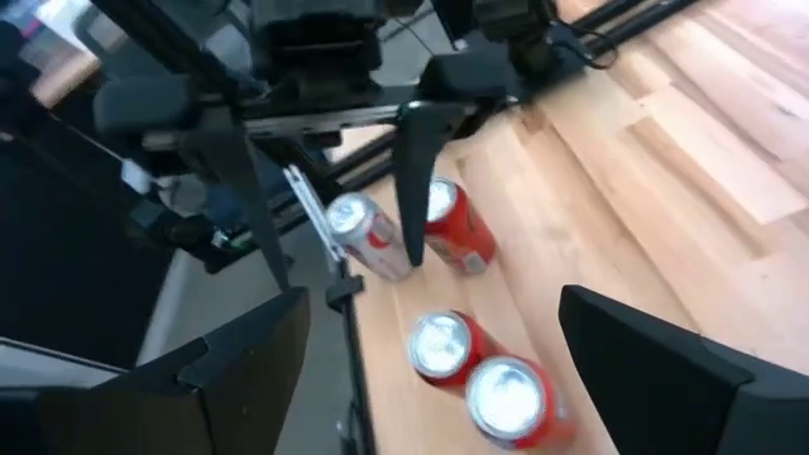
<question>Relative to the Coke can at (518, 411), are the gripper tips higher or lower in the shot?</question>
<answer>higher</answer>
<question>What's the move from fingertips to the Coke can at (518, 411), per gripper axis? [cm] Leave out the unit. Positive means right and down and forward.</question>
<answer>+6.9, +15.7, +12.0</answer>
